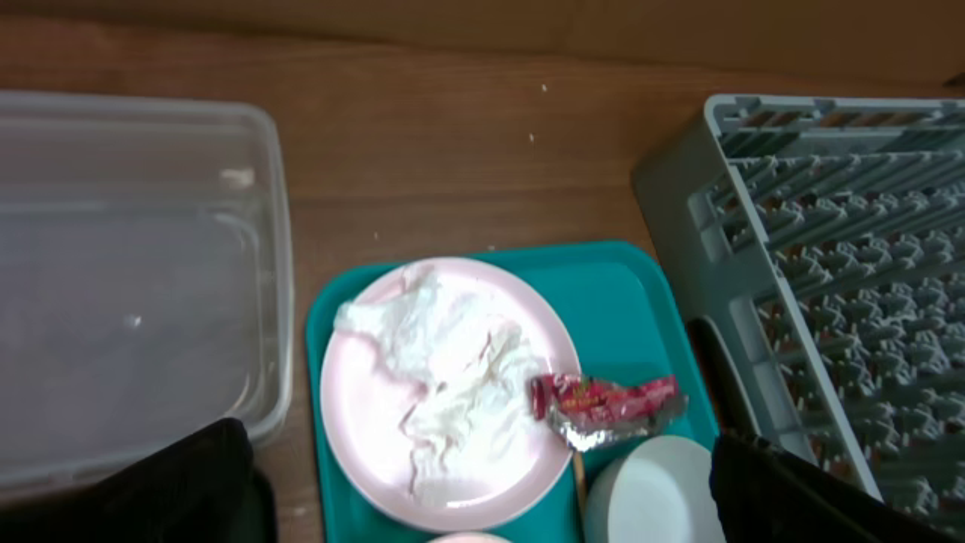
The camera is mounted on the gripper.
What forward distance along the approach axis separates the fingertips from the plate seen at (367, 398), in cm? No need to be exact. 19 cm.
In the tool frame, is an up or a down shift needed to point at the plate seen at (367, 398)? Down.
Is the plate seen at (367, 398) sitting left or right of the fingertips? Left.
